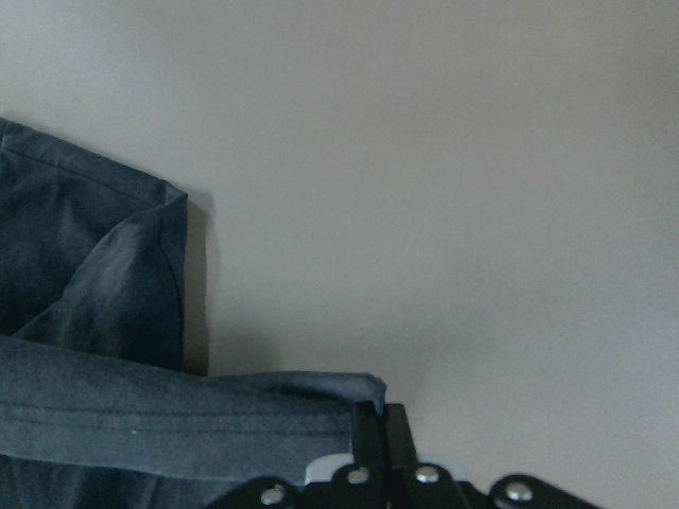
Q: Distance of the point at column 659, row 64 from the lens in centimetres? Round it.
A: It's 26 centimetres away.
Q: How far away from the viewer does the point at column 344, row 355 sit in centimetres? Round it.
A: The camera is 23 centimetres from the point at column 344, row 355.
Q: Estimate the camera's range to the point at column 318, row 304. Answer in centimetres. Round it.
A: Looks like 24 centimetres.
Q: Camera-to-point at column 516, row 478 range in centimetres? Round it.
A: Looks like 10 centimetres.
Q: What depth does the camera see the point at column 305, row 137 at in centimetres? Round it.
A: Close to 27 centimetres.
Q: Kindly provide the distance between the point at column 516, row 478 and the point at column 344, row 355. Answer in centimetres. Round it.
A: Approximately 13 centimetres.
Q: Can you tell how far the point at column 324, row 128 is from the camera in centimetres? Round it.
A: Around 27 centimetres.
Q: What's the depth of the point at column 258, row 49 in this frame in centimetres? Round it.
A: I'd estimate 29 centimetres.
